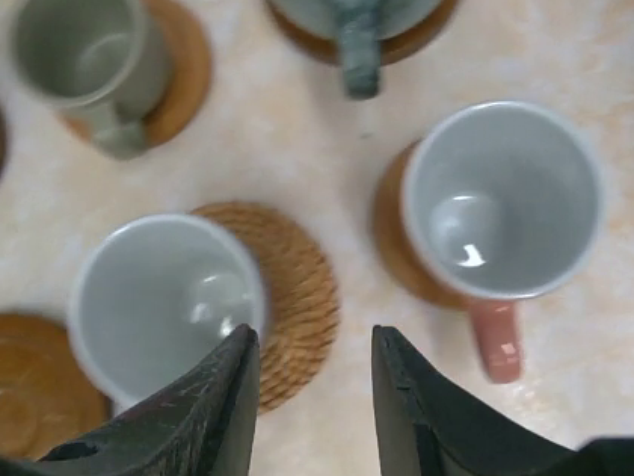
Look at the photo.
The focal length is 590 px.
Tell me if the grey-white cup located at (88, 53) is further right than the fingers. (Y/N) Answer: N.
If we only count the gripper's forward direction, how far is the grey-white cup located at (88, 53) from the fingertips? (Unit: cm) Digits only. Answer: 19.9
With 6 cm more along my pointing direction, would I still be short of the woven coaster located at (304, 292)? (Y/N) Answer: Y.
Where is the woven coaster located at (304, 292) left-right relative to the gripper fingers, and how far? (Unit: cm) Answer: 1.0 to the left
